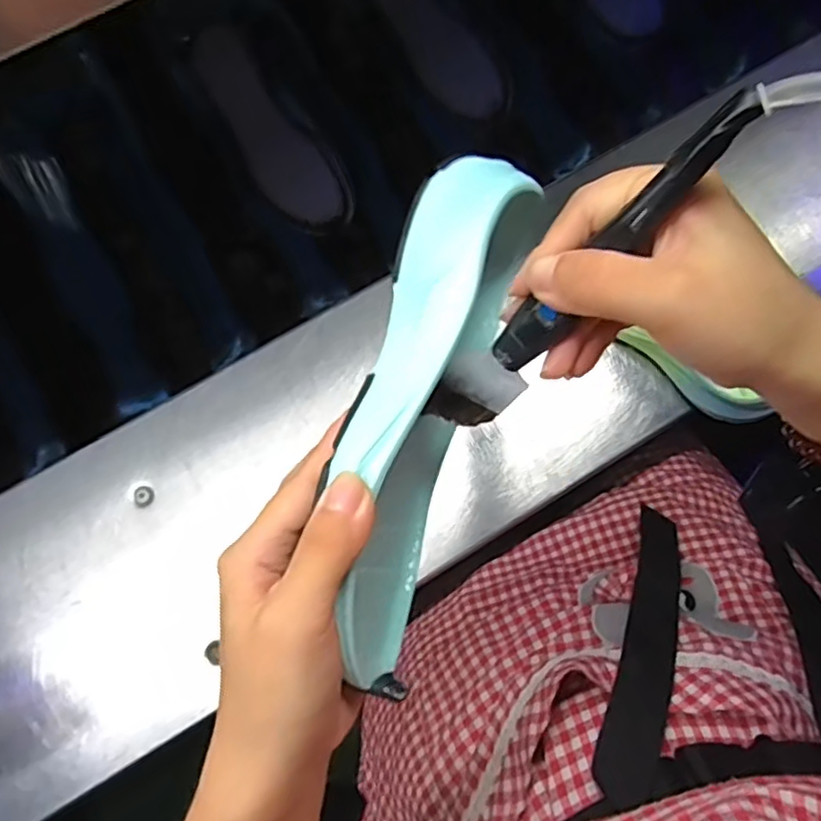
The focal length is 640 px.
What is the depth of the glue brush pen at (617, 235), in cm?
23.1
